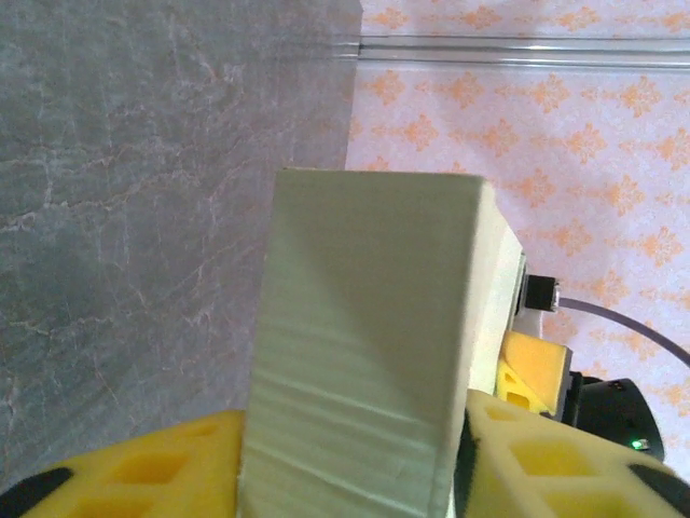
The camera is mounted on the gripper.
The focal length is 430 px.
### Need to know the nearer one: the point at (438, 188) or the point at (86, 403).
It looks like the point at (438, 188) is nearer.

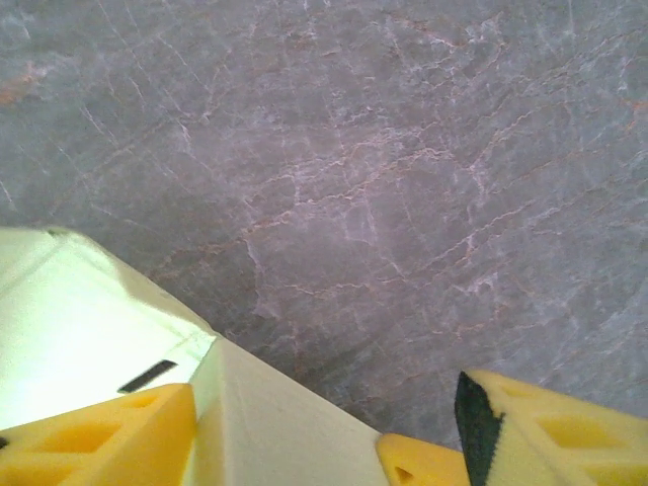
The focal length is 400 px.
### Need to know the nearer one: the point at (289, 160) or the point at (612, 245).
It looks like the point at (289, 160) is nearer.

